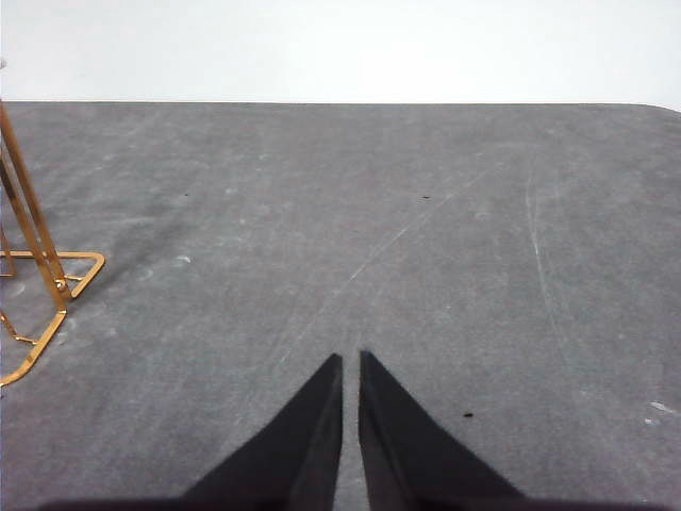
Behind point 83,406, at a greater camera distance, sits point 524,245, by 13 cm.
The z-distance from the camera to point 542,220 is 41 cm.
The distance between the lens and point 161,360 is 28 cm.
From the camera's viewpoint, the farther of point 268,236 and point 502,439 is point 268,236.
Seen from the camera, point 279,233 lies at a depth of 39 cm.
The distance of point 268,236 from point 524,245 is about 20 cm.
